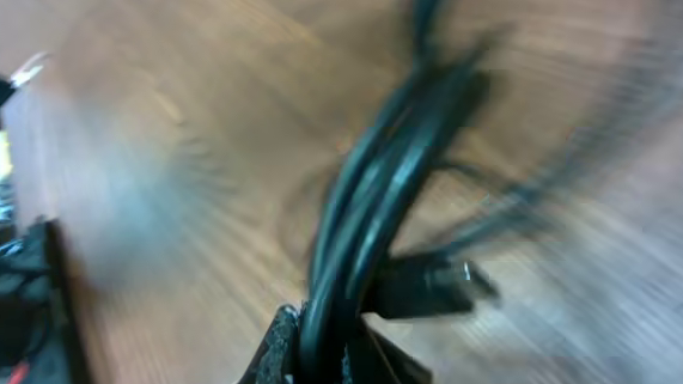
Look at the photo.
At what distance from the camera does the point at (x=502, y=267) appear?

It's about 235 millimetres away.

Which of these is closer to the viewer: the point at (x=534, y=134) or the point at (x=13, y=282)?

Should be the point at (x=534, y=134).

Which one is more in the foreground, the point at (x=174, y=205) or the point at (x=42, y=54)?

The point at (x=174, y=205) is closer.

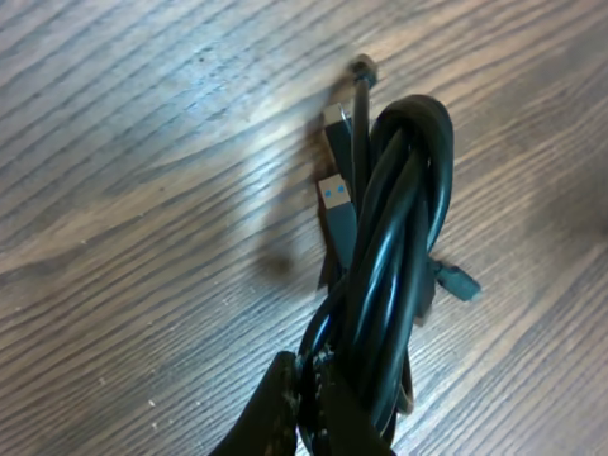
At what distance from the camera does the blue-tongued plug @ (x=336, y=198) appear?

It's about 180 millimetres away.

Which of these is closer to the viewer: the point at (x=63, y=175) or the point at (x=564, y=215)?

Should be the point at (x=63, y=175).

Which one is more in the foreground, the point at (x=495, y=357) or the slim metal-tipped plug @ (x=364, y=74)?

The slim metal-tipped plug @ (x=364, y=74) is closer.

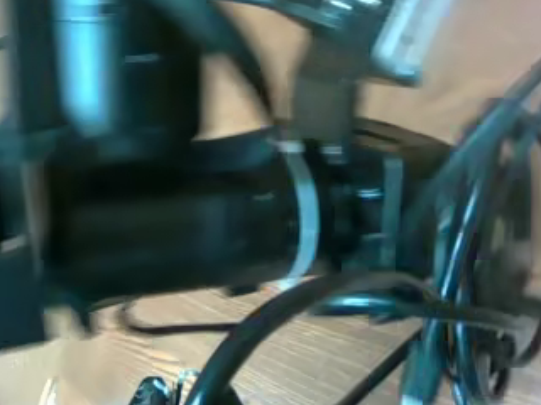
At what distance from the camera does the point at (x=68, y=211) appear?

It's about 170 millimetres away.

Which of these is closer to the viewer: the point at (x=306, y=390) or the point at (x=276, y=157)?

Should be the point at (x=276, y=157).

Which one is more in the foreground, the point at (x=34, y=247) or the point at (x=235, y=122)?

The point at (x=34, y=247) is closer.

